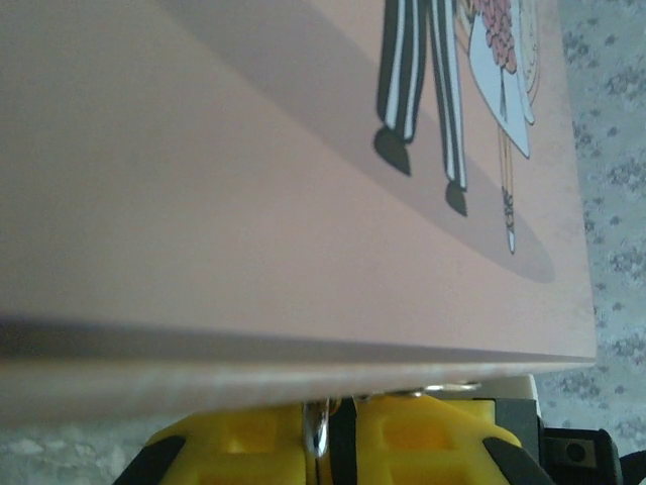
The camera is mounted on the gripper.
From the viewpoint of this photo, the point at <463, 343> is 7.5 cm away.
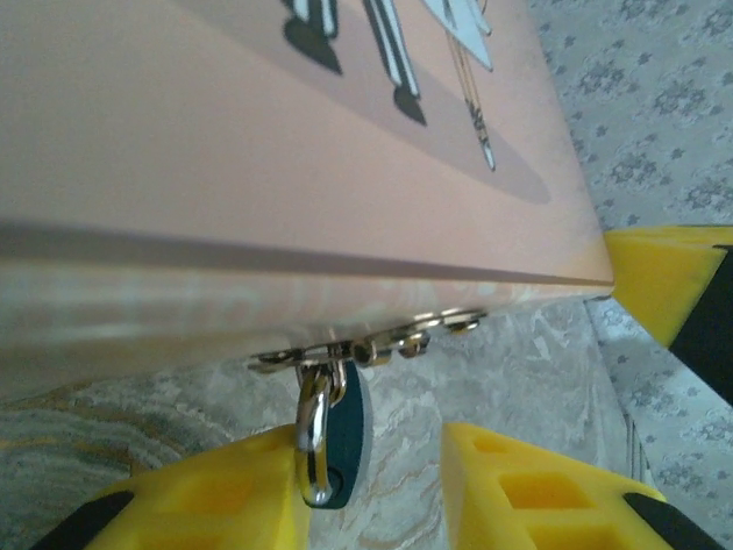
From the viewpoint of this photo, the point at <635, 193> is 55.1 cm away.
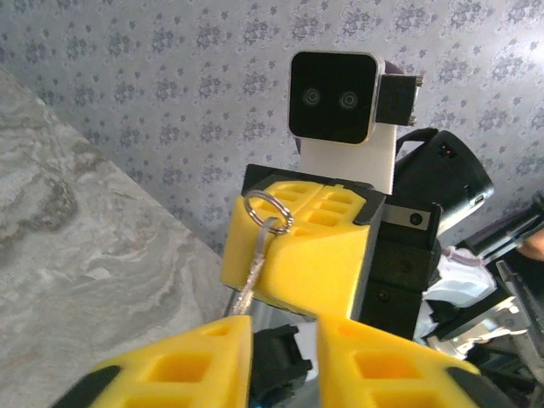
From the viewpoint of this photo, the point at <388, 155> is 15.3 cm away.
